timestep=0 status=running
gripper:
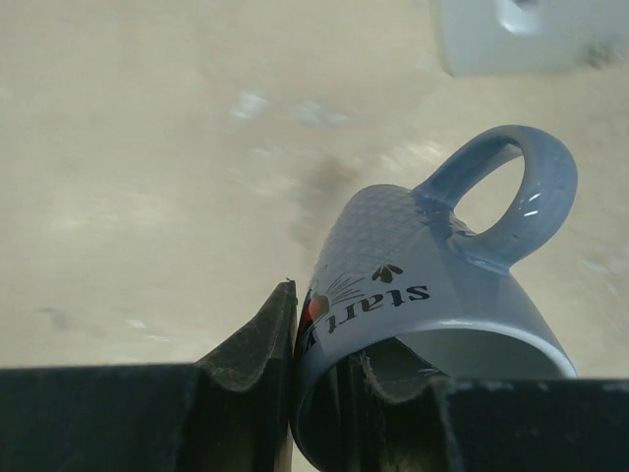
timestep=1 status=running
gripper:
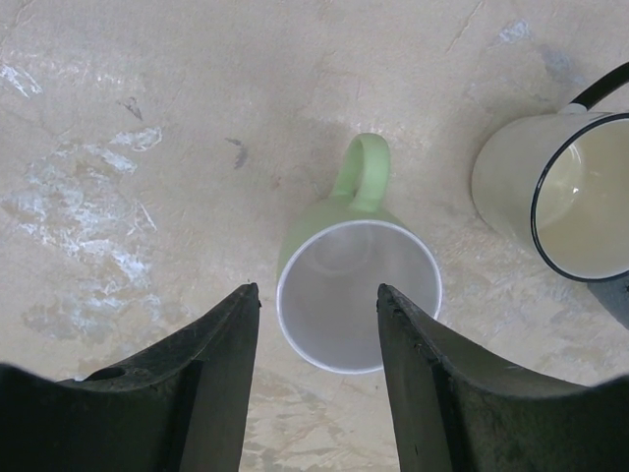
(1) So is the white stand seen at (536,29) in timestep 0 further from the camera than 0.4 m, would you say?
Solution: No
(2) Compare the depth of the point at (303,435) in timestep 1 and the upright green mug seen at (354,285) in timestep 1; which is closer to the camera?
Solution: Of the upright green mug seen at (354,285) in timestep 1 and the point at (303,435) in timestep 1, the one nearer the lens is the upright green mug seen at (354,285) in timestep 1.
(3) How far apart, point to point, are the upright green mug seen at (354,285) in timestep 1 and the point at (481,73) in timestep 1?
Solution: The upright green mug seen at (354,285) in timestep 1 and the point at (481,73) in timestep 1 are 0.163 m apart.
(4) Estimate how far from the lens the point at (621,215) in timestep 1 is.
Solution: The point at (621,215) in timestep 1 is at a depth of 0.255 m.
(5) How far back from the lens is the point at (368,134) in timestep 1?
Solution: The distance from the camera to the point at (368,134) in timestep 1 is 0.213 m.
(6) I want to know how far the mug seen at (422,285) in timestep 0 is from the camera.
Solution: The range from the camera to the mug seen at (422,285) in timestep 0 is 0.100 m.
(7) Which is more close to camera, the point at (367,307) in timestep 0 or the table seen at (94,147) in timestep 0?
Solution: Checking the point at (367,307) in timestep 0 against the table seen at (94,147) in timestep 0, the one with less depth is the point at (367,307) in timestep 0.
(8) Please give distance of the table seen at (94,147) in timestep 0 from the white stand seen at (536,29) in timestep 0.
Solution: The vector from the table seen at (94,147) in timestep 0 to the white stand seen at (536,29) in timestep 0 has a length of 0.251 m.
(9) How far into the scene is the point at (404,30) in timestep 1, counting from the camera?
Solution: The point at (404,30) in timestep 1 lies at roughly 0.265 m from the camera.
